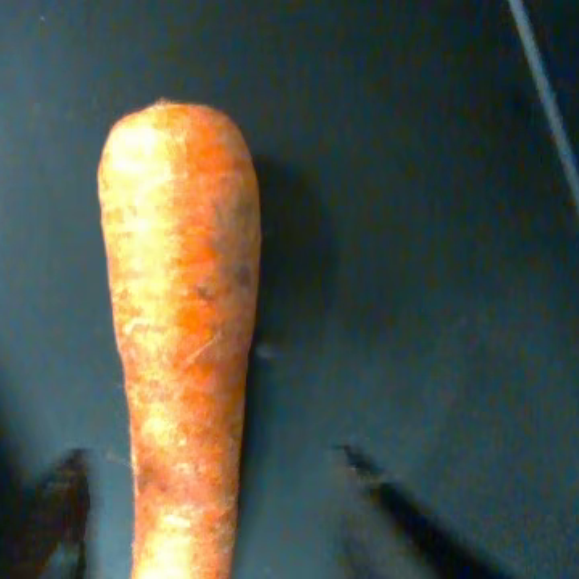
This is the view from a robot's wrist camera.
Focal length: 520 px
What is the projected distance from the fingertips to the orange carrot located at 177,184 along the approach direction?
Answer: Approximately 0.024 m.
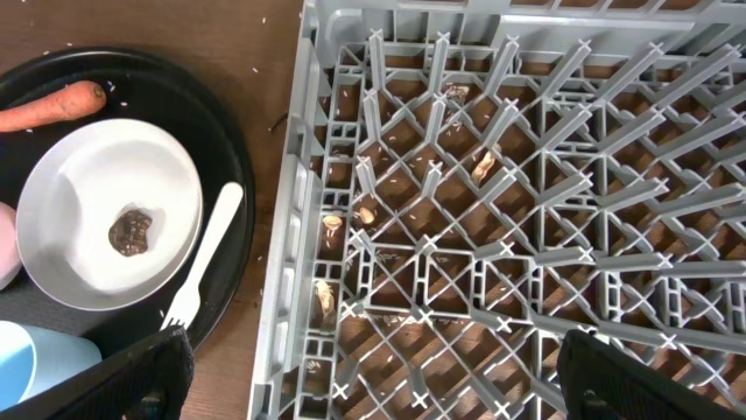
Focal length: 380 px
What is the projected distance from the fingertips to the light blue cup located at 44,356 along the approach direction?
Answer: Approximately 0.136 m.
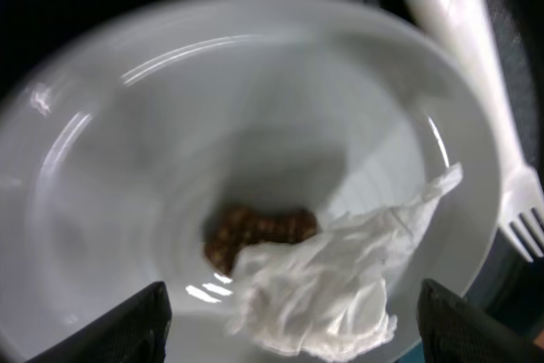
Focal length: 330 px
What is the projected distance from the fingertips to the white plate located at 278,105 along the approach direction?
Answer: Approximately 0.037 m.
